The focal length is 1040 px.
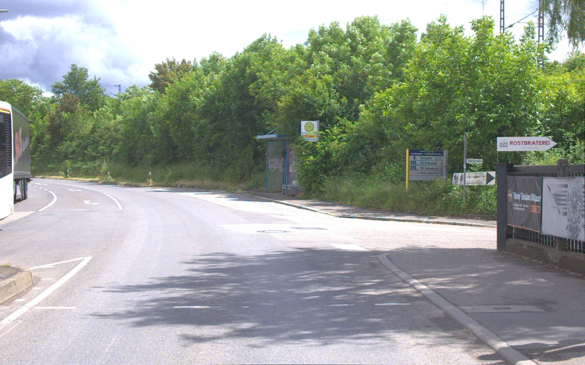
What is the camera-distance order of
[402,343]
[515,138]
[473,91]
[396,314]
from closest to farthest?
[402,343], [396,314], [515,138], [473,91]

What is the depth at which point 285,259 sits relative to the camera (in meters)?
16.5

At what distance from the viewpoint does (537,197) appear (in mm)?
15759

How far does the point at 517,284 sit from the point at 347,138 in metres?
33.1

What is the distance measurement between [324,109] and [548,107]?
40.1ft

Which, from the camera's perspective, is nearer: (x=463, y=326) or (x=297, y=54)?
(x=463, y=326)

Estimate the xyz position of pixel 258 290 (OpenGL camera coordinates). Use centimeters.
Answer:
(-38, -132, -1234)

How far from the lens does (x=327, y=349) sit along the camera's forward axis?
8.50m

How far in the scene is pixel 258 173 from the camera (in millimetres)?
62172

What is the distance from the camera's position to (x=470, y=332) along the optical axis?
9303mm

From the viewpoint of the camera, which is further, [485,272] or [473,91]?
[473,91]

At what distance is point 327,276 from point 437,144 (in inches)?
905

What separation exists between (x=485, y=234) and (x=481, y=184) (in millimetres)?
8176

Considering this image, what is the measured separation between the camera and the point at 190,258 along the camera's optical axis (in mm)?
16577

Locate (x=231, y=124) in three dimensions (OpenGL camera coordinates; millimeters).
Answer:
(-3542, 3251, -62814)

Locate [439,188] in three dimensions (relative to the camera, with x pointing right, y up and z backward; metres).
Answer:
(5.02, -0.31, -35.07)

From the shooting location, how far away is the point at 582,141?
3668cm

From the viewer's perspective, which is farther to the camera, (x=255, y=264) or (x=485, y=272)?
(x=255, y=264)

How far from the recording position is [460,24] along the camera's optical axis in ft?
118

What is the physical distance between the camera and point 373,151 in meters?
43.1

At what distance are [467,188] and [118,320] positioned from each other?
2494cm

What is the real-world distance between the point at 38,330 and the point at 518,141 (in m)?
26.0

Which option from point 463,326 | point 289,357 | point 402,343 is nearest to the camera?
point 289,357
